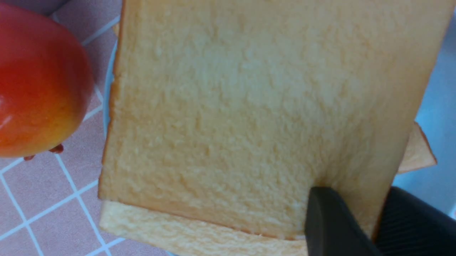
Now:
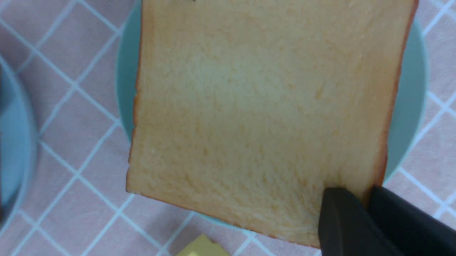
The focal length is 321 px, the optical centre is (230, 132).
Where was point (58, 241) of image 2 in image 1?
out of view
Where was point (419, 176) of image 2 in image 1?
out of view
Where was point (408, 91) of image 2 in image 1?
out of view
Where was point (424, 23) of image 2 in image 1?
out of view
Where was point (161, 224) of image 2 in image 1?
out of view
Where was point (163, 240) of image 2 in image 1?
out of view
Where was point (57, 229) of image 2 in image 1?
out of view
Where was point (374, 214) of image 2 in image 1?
on the gripper
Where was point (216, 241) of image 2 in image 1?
out of view
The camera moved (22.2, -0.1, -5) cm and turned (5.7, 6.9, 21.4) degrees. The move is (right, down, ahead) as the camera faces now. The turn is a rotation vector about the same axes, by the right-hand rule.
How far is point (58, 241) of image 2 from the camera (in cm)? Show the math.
Match in image 1: out of view, so can't triangulate
Depth by eye ≈ 23.4 cm
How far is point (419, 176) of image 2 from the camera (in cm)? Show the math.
Match in image 1: out of view, so can't triangulate
Depth by eye ≈ 21.8 cm
